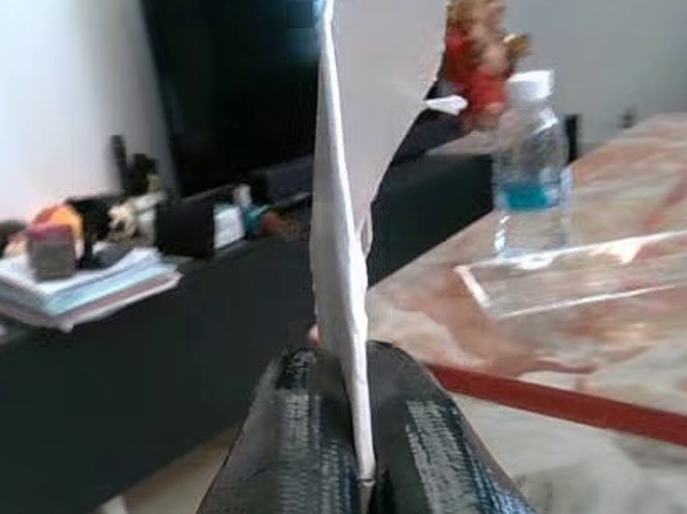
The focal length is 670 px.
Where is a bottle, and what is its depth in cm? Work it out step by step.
Pixel: (531, 175)
Edge pixels: (532, 72), (532, 252)
Size in the image = 252 - 72 = 180 px
Actual size ≈ 12.8 cm
Distance = focal length * actual size / size in the image = 670 * 12.8 / 180 = 47.6 cm
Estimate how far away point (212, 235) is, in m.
1.20
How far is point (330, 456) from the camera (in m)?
0.07
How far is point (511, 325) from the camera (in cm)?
42.6
